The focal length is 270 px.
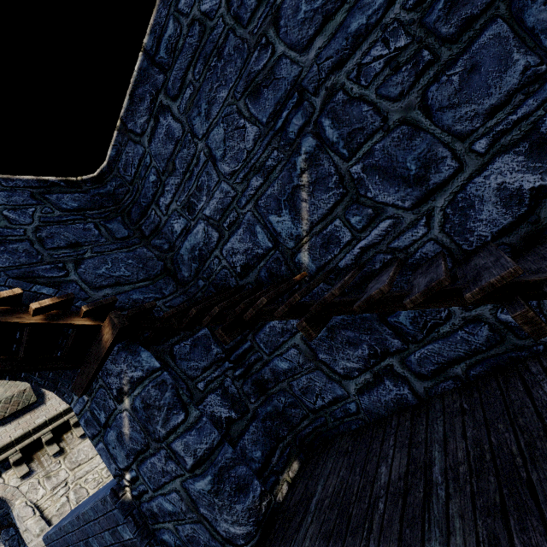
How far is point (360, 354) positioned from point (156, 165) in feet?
13.5

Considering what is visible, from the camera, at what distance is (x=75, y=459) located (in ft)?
37.1

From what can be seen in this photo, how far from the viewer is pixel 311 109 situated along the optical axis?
2.98 metres

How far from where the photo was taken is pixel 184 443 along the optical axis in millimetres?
3068

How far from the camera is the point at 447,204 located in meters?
2.59

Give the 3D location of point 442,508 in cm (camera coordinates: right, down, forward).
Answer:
(120, 168, 195)

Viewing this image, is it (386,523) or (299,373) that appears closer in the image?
(386,523)

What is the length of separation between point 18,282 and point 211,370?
2601 mm

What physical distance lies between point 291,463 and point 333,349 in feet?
6.01

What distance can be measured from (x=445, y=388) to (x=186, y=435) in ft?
9.64

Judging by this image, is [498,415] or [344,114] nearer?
[498,415]

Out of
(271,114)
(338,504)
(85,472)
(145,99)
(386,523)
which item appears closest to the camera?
(386,523)

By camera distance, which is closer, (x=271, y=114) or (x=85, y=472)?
(x=271, y=114)

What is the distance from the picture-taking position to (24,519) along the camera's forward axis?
375 inches

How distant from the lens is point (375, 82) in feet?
8.63

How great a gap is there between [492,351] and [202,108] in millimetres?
4419

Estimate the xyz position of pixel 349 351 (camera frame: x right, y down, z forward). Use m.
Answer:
(0.96, 1.00, 3.48)

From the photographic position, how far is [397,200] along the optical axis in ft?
9.16

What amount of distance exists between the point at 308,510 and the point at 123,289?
144 inches

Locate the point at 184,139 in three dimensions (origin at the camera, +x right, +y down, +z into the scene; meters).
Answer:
(-1.29, -1.93, 3.94)

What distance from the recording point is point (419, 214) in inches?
107

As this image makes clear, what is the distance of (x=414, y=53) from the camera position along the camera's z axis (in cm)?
243

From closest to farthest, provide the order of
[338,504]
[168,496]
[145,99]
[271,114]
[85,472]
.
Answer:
[338,504]
[271,114]
[168,496]
[145,99]
[85,472]
